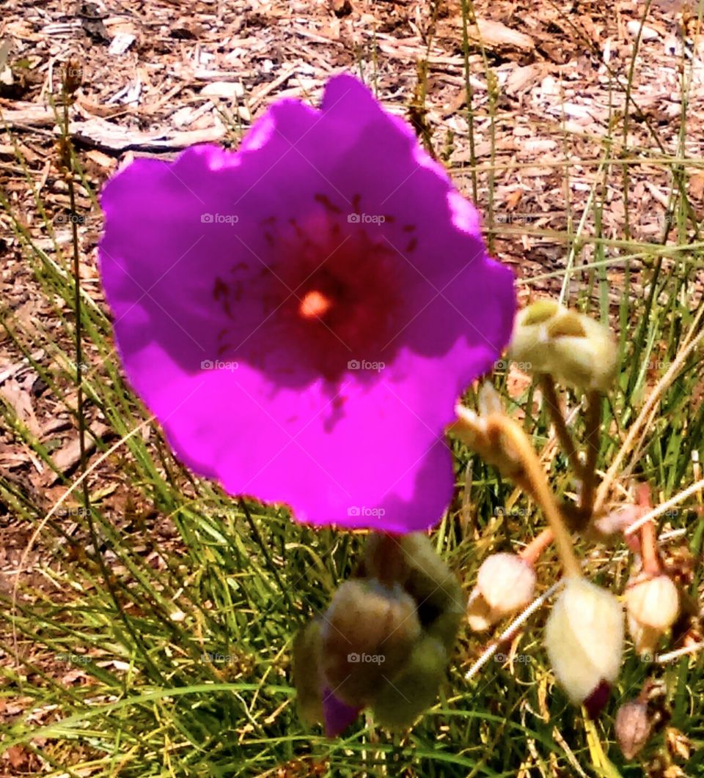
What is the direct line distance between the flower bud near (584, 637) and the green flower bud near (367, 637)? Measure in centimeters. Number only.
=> 2.9
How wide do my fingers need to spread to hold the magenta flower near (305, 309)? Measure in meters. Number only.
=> 0.055
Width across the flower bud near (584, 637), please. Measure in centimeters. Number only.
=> 1.1
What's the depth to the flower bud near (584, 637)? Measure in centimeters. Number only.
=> 20.0
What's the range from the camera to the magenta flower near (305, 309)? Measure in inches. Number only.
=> 8.1
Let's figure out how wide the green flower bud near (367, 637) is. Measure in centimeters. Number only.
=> 1.2
